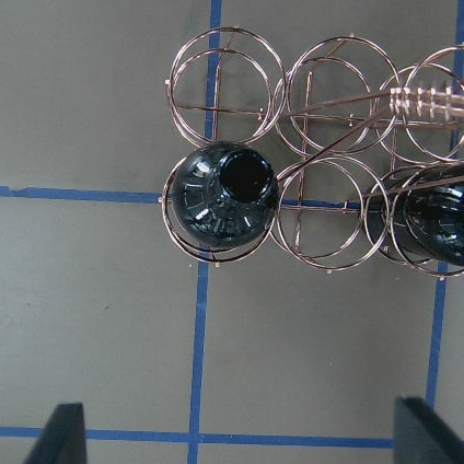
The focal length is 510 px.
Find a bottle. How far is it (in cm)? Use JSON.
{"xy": [223, 186], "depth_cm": 23.7}
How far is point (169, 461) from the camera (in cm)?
51.0
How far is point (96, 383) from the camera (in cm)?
50.2
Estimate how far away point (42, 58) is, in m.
0.475
